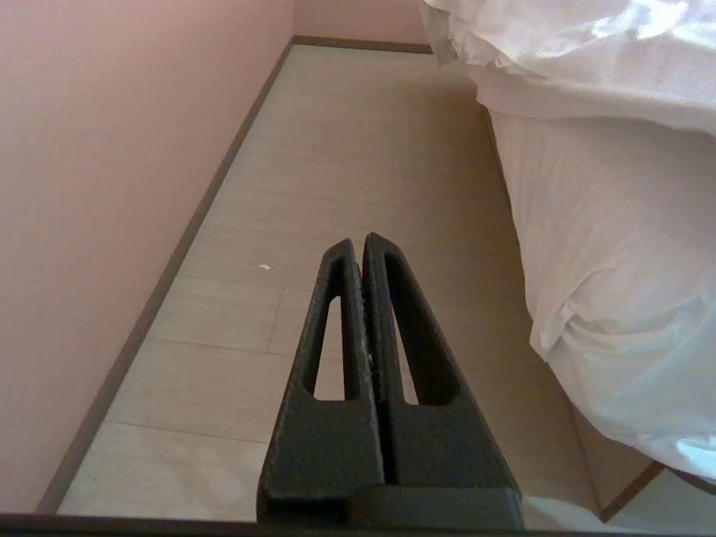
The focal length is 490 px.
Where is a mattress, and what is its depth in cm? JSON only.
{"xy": [632, 191], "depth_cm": 48.6}
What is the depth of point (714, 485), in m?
0.53
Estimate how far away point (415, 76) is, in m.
1.94
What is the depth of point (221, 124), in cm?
134.2
